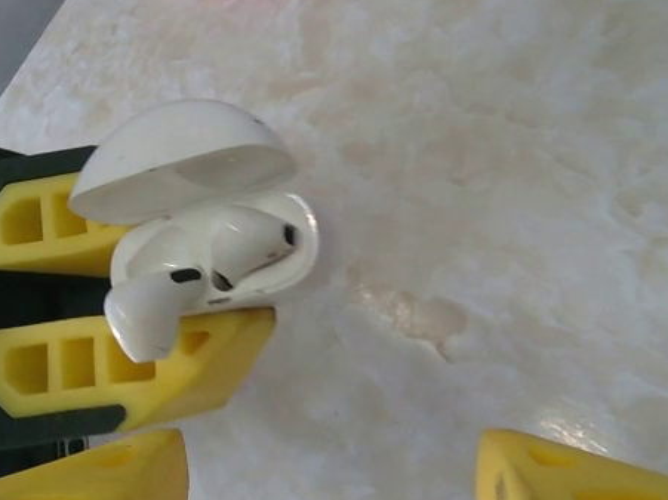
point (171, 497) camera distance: 0.086m
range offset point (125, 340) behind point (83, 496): 0.035m
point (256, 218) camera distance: 0.106m
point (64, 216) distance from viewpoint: 0.131m
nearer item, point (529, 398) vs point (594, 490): point (594, 490)
